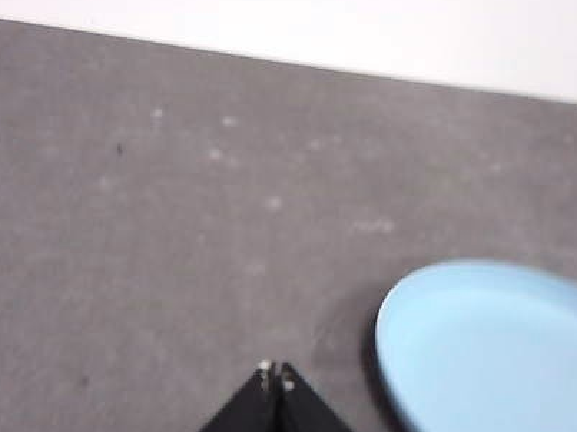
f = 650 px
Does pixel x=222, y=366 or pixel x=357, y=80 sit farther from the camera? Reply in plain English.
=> Of pixel x=222, y=366 and pixel x=357, y=80, the more distant from the viewpoint is pixel x=357, y=80.
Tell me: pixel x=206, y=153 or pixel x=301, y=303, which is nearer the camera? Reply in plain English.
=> Of the two, pixel x=206, y=153 and pixel x=301, y=303, the one nearest the camera is pixel x=301, y=303.
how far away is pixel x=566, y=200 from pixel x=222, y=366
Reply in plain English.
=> Pixel x=222, y=366 and pixel x=566, y=200 sit about 41.3 cm from each other.
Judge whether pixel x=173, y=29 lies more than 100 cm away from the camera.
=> no
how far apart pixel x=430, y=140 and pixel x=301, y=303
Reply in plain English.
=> The actual distance between pixel x=430, y=140 and pixel x=301, y=303 is close to 33.3 cm.
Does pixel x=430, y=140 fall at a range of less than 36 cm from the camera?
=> no
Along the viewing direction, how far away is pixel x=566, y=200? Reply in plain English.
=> From where the picture was taken, pixel x=566, y=200 is about 60.9 cm away.
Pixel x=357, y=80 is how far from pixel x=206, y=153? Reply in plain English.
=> Pixel x=206, y=153 and pixel x=357, y=80 sit about 30.5 cm from each other.
